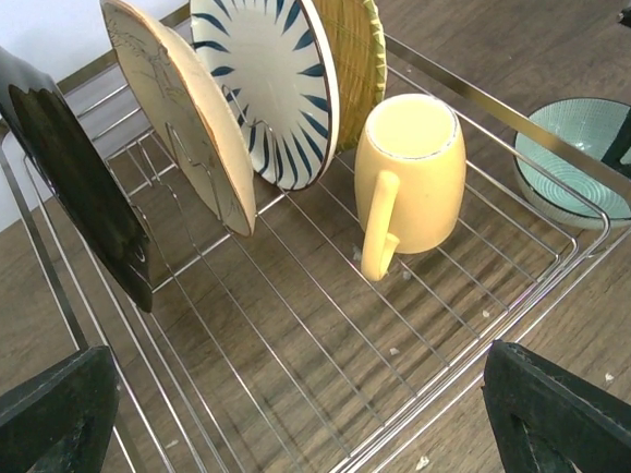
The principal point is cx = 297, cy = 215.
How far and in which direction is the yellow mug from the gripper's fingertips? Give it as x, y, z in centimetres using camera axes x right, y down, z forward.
(6.7, -7.1, 16.1)
